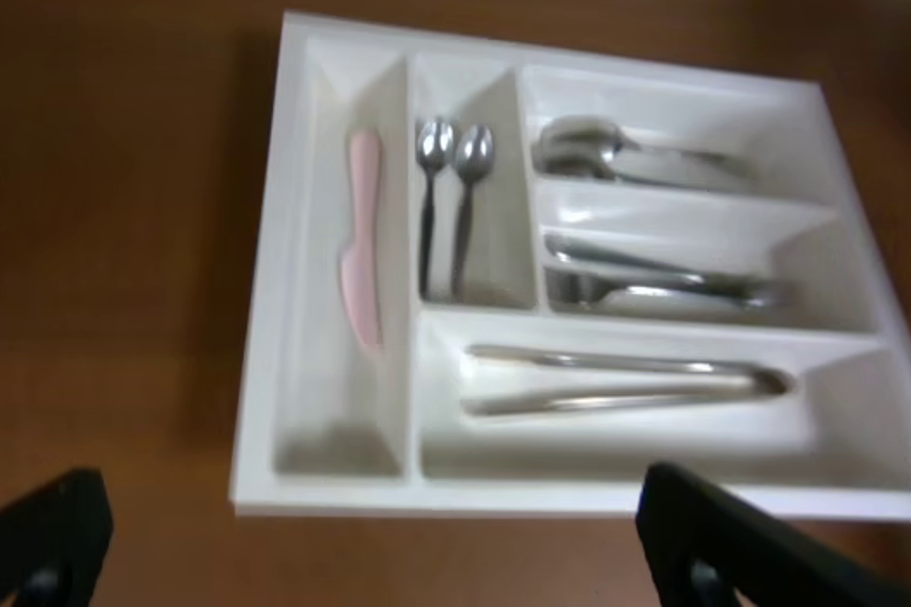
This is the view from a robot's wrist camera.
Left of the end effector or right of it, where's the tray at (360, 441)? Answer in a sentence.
Aligning the TCP with the tray at (360, 441) requires a shift to the left.
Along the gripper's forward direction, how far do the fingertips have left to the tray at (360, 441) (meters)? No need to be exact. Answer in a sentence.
In the pointing direction, the distance still to close between the jaws and the tray at (360, 441) is 0.20 meters.
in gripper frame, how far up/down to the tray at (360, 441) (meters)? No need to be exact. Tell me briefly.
The gripper should go 0.16 meters down.
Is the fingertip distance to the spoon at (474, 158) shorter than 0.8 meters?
Yes.
